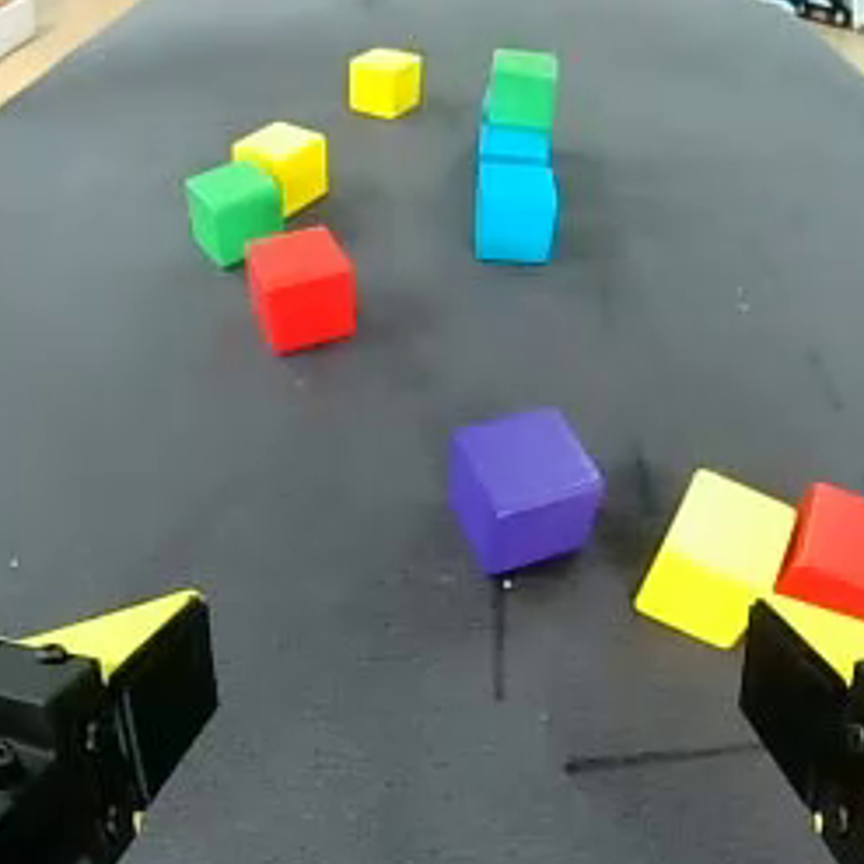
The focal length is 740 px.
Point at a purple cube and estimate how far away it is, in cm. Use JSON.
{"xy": [529, 480], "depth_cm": 18.0}
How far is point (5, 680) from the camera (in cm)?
5.9
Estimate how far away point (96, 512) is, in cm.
19.1
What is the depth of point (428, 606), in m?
0.18
